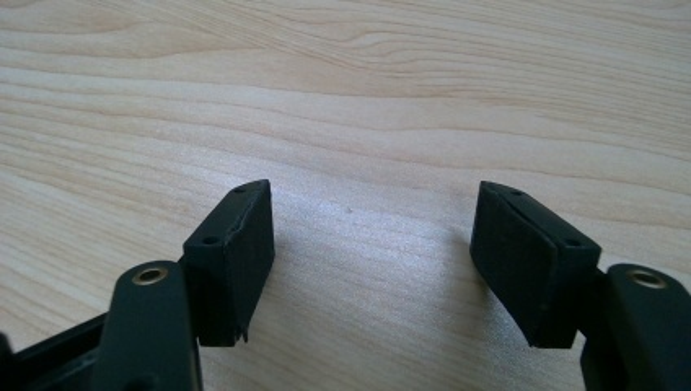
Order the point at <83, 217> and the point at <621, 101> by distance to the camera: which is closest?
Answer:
The point at <83, 217>
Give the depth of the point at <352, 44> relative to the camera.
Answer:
15.1 centimeters
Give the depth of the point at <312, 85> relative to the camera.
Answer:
13.9 centimeters
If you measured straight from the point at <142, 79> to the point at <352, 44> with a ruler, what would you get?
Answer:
8.7 centimeters
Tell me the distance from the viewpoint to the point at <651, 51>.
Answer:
15.0 centimeters
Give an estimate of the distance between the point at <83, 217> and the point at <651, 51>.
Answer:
22.7 centimeters
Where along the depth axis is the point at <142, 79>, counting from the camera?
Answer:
14.0 centimeters
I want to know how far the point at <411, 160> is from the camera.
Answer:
12.2 centimeters
